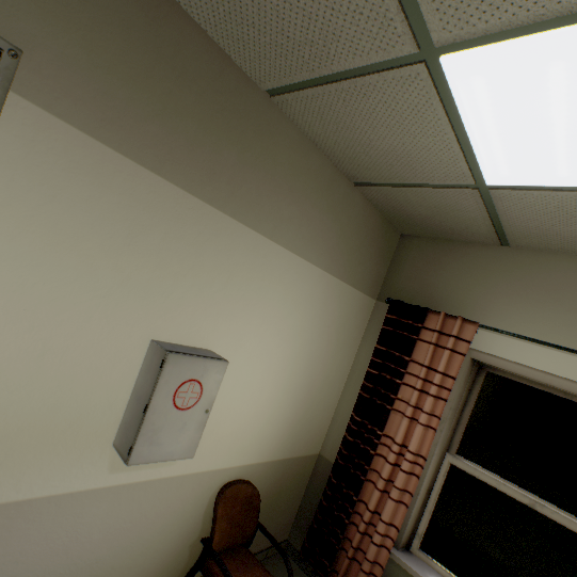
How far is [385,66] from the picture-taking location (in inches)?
57.9

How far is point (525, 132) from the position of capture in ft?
5.06

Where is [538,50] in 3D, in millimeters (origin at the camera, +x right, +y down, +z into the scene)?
(797, -759, 1175)

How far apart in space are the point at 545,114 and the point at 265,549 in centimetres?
364

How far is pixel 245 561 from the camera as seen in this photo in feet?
7.53

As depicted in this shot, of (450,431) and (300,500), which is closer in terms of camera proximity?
(450,431)

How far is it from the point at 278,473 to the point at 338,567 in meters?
0.90

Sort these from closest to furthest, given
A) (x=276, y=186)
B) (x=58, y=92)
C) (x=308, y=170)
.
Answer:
(x=58, y=92), (x=276, y=186), (x=308, y=170)

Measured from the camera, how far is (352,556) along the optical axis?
106 inches

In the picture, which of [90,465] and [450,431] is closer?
[90,465]

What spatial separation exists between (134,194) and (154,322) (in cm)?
63

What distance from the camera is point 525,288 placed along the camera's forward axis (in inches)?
105

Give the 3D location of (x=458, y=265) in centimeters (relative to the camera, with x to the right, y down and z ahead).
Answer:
(145, -19, 301)

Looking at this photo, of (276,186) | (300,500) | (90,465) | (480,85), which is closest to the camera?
(480,85)

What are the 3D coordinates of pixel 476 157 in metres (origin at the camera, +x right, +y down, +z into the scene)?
(0.95, -0.66, 1.82)

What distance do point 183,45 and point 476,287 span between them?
2.62 meters

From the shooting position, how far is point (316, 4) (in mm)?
1285

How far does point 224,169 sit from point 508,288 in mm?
2322

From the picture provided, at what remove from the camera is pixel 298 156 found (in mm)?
2201

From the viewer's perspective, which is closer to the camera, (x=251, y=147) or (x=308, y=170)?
(x=251, y=147)

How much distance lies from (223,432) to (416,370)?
5.38 ft

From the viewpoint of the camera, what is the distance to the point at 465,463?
2.65 metres

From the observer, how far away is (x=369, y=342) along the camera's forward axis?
330 centimetres
